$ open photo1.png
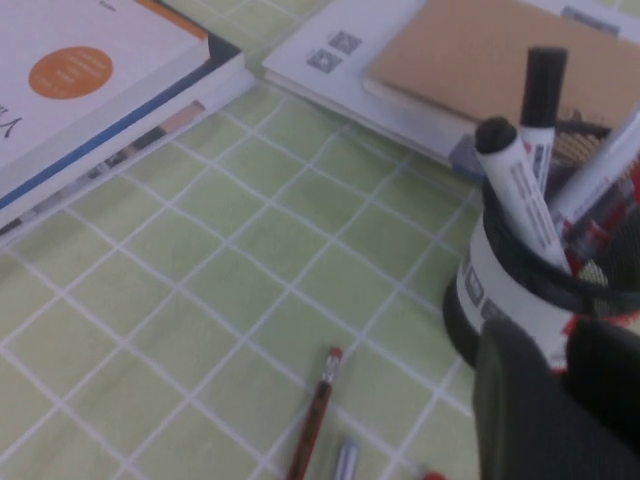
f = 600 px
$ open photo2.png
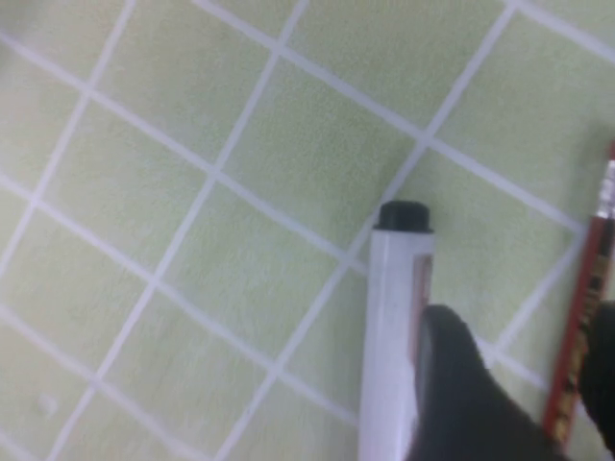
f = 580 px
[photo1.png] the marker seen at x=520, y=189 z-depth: 9.5 inches
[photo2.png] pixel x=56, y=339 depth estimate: 7.6 inches
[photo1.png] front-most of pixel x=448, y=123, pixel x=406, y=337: Pixel x=406, y=337
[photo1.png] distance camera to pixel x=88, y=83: 15.1 inches
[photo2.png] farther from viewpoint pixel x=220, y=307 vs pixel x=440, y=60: Pixel x=220, y=307
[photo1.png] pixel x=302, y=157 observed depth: 15.7 inches
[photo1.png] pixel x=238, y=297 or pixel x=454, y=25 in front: Pixel x=238, y=297
